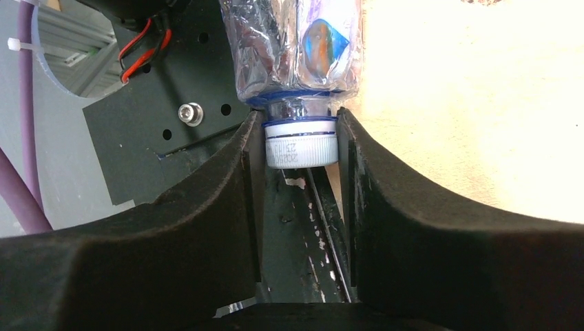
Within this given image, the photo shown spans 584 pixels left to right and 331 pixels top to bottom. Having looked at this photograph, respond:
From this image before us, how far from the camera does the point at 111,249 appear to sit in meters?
0.046

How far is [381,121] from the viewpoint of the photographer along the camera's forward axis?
0.589 ft

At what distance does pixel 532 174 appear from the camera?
156 millimetres

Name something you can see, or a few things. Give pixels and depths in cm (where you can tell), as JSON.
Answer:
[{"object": "black plate", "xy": [138, 130]}, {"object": "silver screw", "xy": [188, 114], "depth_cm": 17.4}]

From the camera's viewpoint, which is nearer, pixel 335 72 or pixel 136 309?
pixel 136 309

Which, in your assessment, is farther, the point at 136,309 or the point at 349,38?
the point at 349,38

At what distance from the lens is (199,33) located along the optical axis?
16.8 centimetres

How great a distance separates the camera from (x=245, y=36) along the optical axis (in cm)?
13.8

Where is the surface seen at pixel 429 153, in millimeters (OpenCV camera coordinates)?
(76, -9, 171)

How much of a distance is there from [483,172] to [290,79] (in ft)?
0.381

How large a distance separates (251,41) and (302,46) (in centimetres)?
2.5

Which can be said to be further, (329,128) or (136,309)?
(329,128)

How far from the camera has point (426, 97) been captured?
0.175 meters

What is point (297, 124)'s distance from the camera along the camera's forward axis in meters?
0.138

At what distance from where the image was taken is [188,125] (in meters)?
0.176

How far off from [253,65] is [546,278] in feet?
0.420

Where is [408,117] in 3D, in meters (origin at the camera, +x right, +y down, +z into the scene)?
(0.066, -0.031, 0.176)
